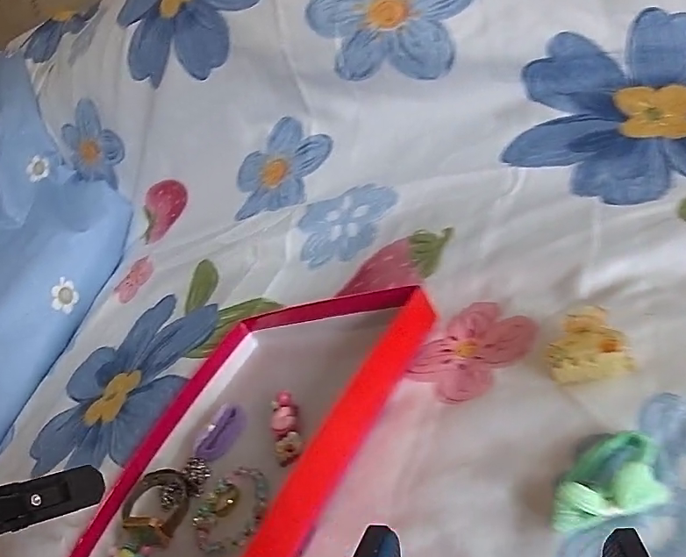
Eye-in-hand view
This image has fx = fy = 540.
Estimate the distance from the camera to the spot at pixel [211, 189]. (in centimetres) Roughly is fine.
About 74 cm.
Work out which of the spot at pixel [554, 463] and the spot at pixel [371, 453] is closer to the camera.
The spot at pixel [554, 463].
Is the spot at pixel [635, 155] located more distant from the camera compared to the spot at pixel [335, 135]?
No.
